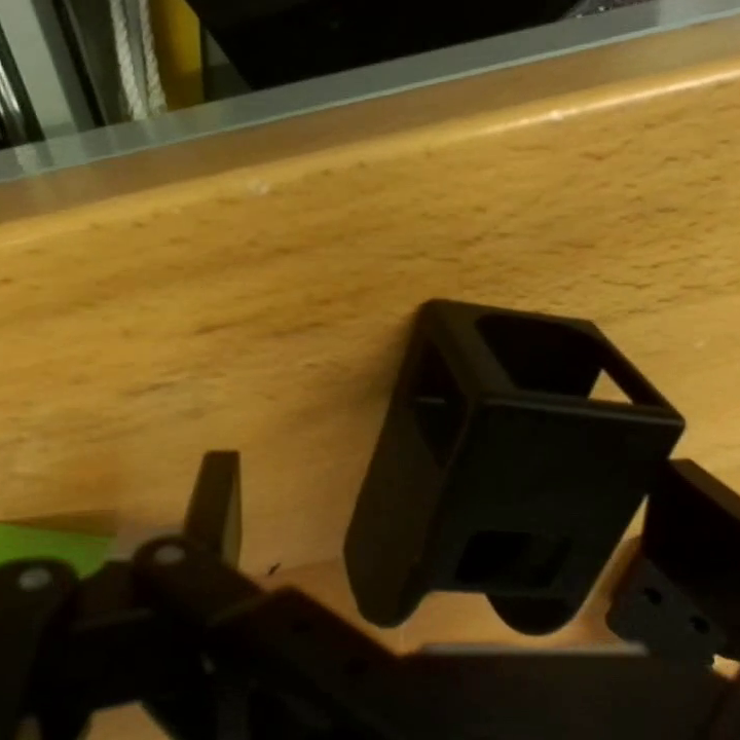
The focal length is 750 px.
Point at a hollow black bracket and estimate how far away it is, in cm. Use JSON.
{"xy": [546, 473], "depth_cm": 14.9}
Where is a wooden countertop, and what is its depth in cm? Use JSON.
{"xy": [52, 391], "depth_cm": 17.6}
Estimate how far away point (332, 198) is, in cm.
16.0
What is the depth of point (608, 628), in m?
0.236
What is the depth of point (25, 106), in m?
0.236
